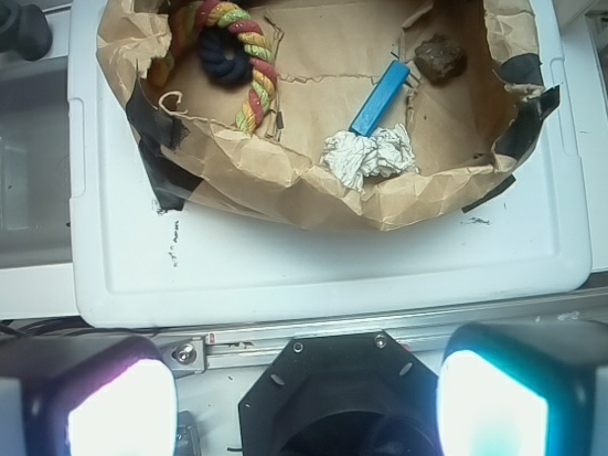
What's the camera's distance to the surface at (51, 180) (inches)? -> Roughly 11.9 inches
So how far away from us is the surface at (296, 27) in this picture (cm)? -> Roughly 28.8 centimeters
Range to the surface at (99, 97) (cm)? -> Roughly 28.8 centimeters
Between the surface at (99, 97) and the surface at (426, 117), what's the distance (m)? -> Roughly 0.264 meters
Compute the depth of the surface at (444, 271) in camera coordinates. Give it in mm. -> Roughly 284 millimeters
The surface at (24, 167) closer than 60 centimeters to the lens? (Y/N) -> Y
